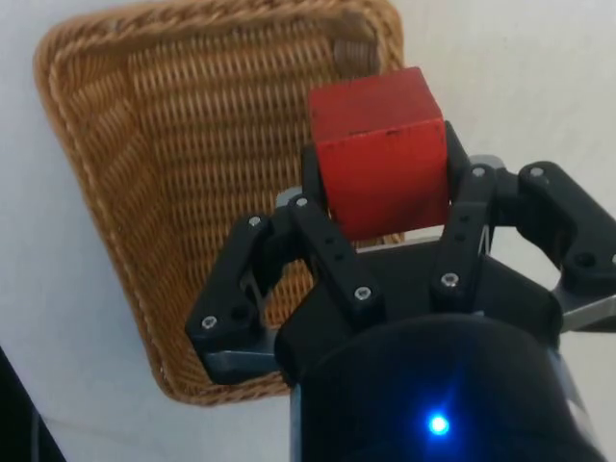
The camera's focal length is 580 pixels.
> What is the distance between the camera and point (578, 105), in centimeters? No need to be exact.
39 centimeters
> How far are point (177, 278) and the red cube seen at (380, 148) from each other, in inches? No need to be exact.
11 inches
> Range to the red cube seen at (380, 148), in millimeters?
194 millimeters
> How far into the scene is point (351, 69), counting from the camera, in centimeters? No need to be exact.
35 centimeters
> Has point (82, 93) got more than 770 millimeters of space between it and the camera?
no
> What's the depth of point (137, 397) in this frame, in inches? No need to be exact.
22 inches
